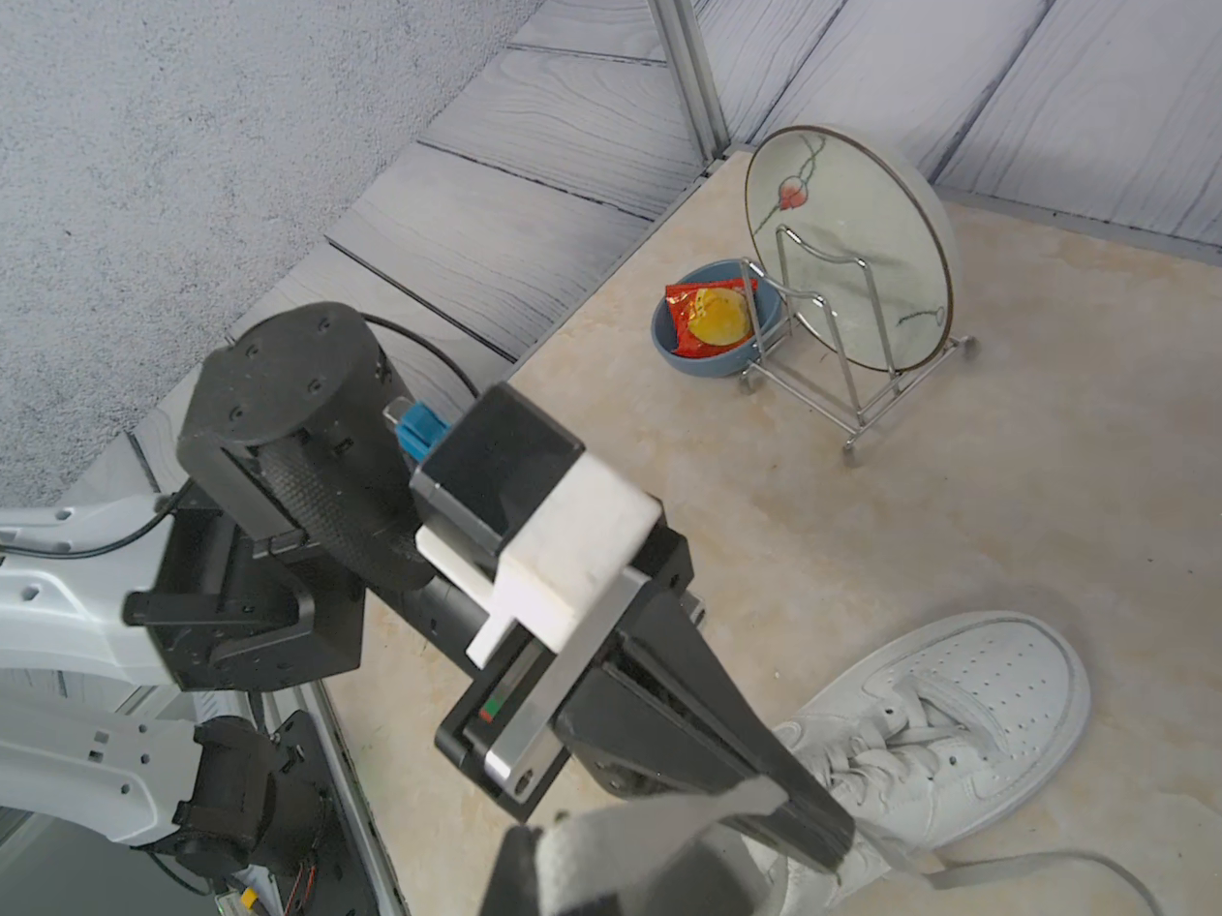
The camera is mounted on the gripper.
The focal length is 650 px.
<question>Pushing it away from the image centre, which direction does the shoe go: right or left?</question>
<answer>Right</answer>
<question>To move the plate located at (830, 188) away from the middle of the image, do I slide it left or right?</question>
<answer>Right</answer>
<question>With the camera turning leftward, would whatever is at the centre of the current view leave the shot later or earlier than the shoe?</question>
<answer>Later</answer>
